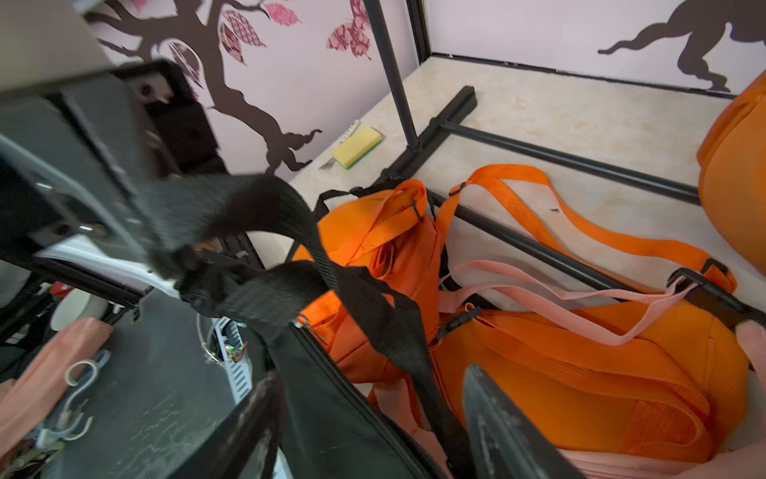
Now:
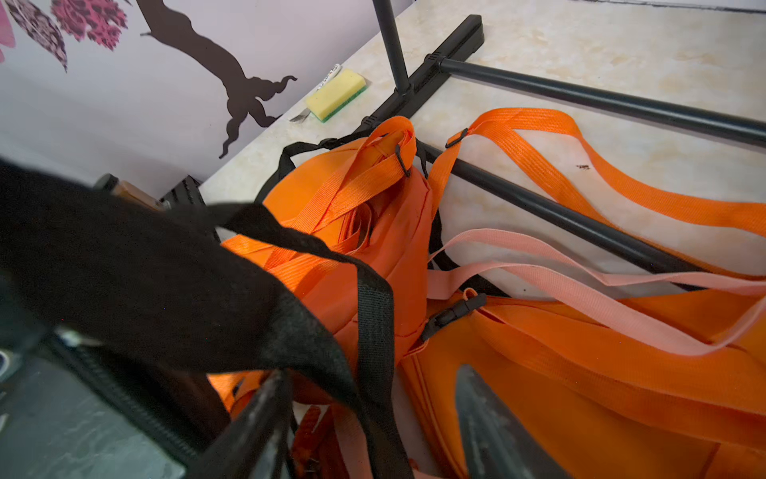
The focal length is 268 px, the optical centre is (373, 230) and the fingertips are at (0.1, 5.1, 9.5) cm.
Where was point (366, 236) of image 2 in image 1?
[390, 265]
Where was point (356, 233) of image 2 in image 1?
[382, 263]
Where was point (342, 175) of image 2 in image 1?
[371, 219]
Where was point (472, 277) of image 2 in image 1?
[471, 295]
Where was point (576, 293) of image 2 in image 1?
[544, 306]
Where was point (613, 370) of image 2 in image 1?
[568, 358]
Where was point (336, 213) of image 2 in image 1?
[368, 248]
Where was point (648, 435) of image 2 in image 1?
[592, 400]
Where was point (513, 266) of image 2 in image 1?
[500, 287]
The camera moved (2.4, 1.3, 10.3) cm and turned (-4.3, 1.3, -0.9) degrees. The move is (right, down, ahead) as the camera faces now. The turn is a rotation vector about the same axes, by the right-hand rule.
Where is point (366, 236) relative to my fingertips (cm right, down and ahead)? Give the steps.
Same point in image 1: (390, 265)
Lens distortion: small
Without the rotation = (390, 265) rotated by (4.3, -1.3, 0.9) degrees = (383, 245)
Parallax in x = 383 - 366 = 17 px
Pixels from centre = 383 - 373 = 10 px
Depth = (focal length · move right - pixels from centre · move ahead) / parallax = (268 · 2.4 - 10 · 10.3) / 17 = (643.2 - 103) / 17 = 540.2 / 17 = 31.8 cm
Right of the camera = (x - centre x) · depth / focal length = (366 - 373) · 31.8 / 268 = -0.8 cm
Down from the camera = (y - centre y) · depth / focal length = (236 - 230) · 31.8 / 268 = 0.7 cm
Offset = (right, down, depth) - fingertips = (-0.8, 0.7, 31.8) - (0.1, 5.1, 9.5) = (-0.9, -4.4, 22.3) cm
Between the fingers? no
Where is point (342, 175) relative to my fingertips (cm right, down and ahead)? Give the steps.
Same point in image 1: (371, 219)
Lens distortion: small, but non-square pixels can throw off triangulation
Depth by eye ≈ 30.8 cm
Right of the camera ≈ -3.6 cm
Down from the camera ≈ -5.9 cm
Offset = (right, down, depth) - fingertips = (-3.6, -5.9, 30.8) - (0.1, 5.1, 9.5) = (-3.7, -11.0, 21.3) cm
Between the fingers? no
